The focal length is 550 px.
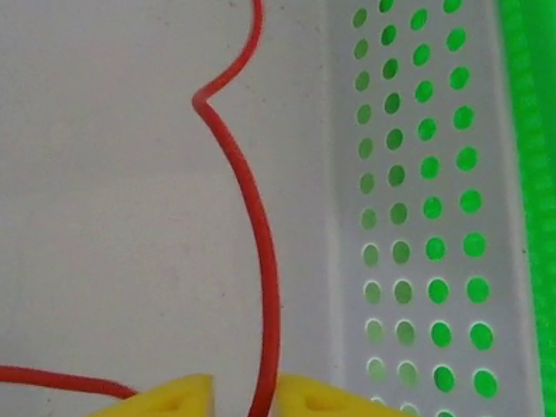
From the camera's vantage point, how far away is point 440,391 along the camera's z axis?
19.1 centimetres

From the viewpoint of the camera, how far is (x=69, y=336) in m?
0.168

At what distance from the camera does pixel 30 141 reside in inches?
6.66

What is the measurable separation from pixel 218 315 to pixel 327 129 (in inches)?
3.73

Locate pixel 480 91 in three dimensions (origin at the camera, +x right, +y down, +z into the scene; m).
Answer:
(0.068, -0.039, 0.188)

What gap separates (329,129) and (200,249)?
0.083m

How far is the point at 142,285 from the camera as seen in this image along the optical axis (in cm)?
18.4

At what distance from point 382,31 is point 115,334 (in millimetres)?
156

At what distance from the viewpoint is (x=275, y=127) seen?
0.743ft

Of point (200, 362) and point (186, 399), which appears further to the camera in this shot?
point (200, 362)

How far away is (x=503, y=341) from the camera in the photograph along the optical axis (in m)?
0.175

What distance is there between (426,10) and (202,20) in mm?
85

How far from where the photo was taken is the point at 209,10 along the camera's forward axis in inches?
8.51

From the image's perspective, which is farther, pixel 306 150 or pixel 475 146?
pixel 306 150

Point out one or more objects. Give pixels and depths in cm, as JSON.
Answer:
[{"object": "lilac basket", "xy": [416, 138], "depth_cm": 20.9}]

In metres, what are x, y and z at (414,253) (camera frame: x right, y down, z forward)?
(0.049, 0.016, 0.205)

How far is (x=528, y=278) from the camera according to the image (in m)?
0.176

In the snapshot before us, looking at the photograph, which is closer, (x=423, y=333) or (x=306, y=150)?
(x=423, y=333)
